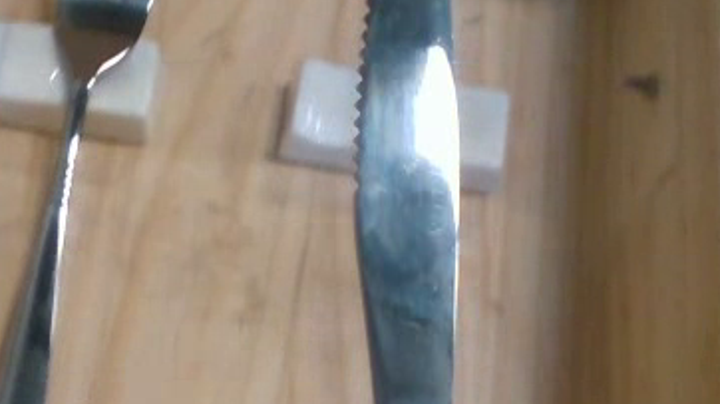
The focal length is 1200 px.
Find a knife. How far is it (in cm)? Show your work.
Location: (406, 124)
Edge pixels: (357, 204), (456, 204)
Apparent size = 456 - 357 = 99 px
Real size ~ 1.4 cm
Depth = focal length * real size / apparent size = 1200 * 1.4 / 99 = 17.0 cm
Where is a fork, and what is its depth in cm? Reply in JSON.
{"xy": [102, 8], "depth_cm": 41.1}
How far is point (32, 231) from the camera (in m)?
0.405
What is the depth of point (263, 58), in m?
0.437
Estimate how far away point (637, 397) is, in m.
0.357
